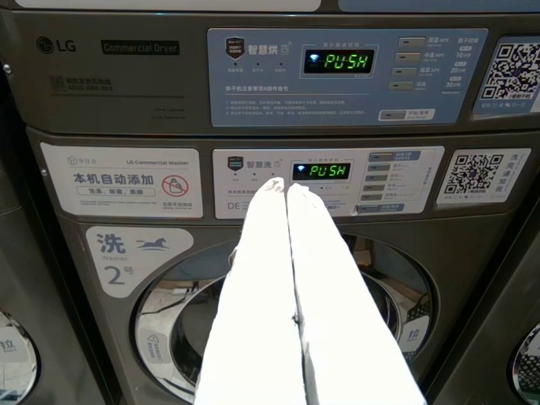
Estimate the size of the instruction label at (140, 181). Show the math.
Real size ≈ 18.4 cm
Edge pixels: (52, 178), (200, 184)
Apparent size = √((200 - 52)² + (184 - 178)²) = 148 px
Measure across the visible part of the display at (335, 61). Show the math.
Real size ≈ 7.0 cm
Edge pixels: (303, 61), (372, 61)
Apparent size = 372 - 303 = 69 px
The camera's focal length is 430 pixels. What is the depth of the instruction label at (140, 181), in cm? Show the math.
Depth = focal length × real size / apparent size = 430 × 18.4 / 148 = 53.5 cm
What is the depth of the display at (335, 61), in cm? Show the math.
Depth = focal length × real size / apparent size = 430 × 7.0 / 69 = 43.6 cm
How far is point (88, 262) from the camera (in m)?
0.614
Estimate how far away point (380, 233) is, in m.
0.591
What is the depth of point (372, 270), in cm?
65.2
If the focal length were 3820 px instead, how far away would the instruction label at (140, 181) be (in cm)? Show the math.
Depth = focal length × real size / apparent size = 3820 × 18.4 / 148 = 474.9 cm
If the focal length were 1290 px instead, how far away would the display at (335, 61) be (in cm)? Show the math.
Depth = focal length × real size / apparent size = 1290 × 7.0 / 69 = 130.9 cm
